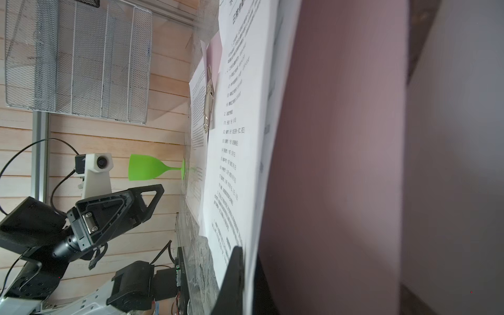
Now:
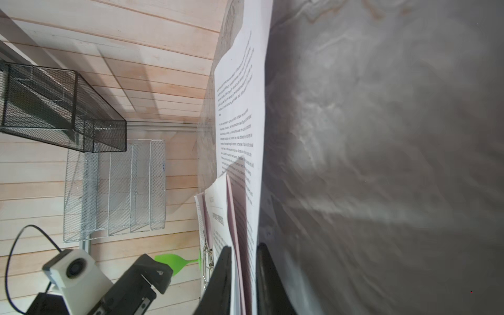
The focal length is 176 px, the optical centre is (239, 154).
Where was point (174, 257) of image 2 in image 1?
[154, 160]
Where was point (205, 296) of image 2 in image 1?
on the gripper
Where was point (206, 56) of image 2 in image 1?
out of view
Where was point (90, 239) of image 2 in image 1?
[48, 123]
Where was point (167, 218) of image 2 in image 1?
[148, 123]
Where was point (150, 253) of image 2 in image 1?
[125, 156]
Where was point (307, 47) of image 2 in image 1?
out of view
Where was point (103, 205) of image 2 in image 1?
[66, 85]
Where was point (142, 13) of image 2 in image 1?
out of view
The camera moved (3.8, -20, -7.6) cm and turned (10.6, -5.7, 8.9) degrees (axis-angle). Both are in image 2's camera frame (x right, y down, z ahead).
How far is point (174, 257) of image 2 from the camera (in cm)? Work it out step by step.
Match in image 1: (154, 160)
Lens distortion: small, but non-square pixels can throw off triangulation
Depth ≈ 67.6 cm
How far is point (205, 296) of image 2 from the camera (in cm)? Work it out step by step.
Match in image 1: it moves with the camera, so can't triangulate
Depth ≈ 6.3 cm
